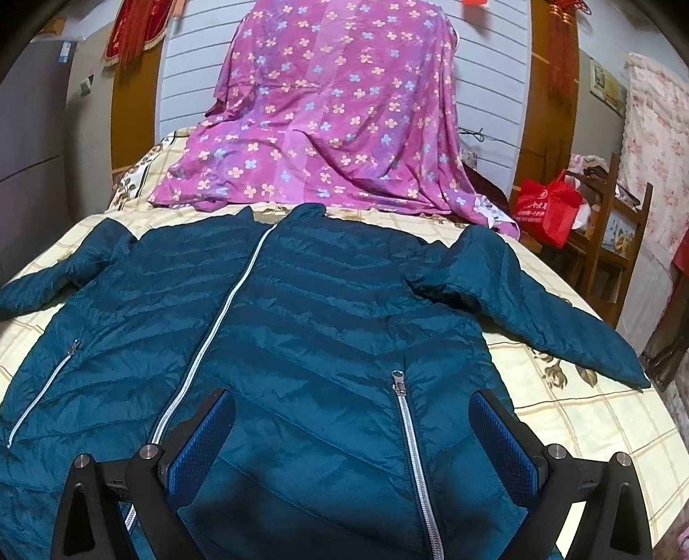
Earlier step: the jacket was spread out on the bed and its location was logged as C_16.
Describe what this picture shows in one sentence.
A teal puffer jacket lies spread out on a bed in front of two gripper jaws, with a purple flowered cloth behind it and a red bag by a wooden chair on the right.

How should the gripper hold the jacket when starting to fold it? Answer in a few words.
Gently pinch a sleeve's fabric, avoiding the zips.

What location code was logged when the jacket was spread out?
The logged location code was C_16.

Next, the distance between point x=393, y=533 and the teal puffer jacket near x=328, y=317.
207 millimetres

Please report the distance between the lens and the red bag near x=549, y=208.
902 millimetres

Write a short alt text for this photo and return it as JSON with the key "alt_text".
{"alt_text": "Teal puffer jacket laid out on a bed, seen between two gripper jaws"}

